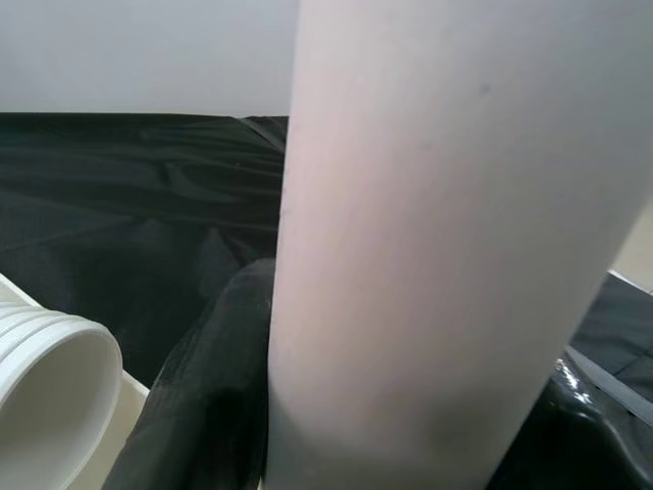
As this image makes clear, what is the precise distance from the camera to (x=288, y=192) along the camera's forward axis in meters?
0.055

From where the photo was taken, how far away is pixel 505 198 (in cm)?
4.7

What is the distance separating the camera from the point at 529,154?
4.5cm

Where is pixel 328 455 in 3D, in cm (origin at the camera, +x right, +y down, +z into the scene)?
(0.0, 2.9, 5.6)

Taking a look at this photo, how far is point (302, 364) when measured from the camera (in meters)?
0.053

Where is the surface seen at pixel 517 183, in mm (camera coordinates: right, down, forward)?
(21, -6, 46)

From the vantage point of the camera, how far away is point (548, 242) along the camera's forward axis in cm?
4.9

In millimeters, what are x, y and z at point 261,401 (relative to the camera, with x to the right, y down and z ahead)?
(-9, 23, 58)

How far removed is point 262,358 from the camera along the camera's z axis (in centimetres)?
5.8

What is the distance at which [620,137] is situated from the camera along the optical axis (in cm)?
4.4

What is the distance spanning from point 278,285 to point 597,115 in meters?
0.041

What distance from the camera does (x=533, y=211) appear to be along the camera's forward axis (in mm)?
47

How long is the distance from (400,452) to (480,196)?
0.113ft

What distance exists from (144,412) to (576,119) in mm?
64

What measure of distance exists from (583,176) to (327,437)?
45 mm

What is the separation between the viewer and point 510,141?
44 millimetres
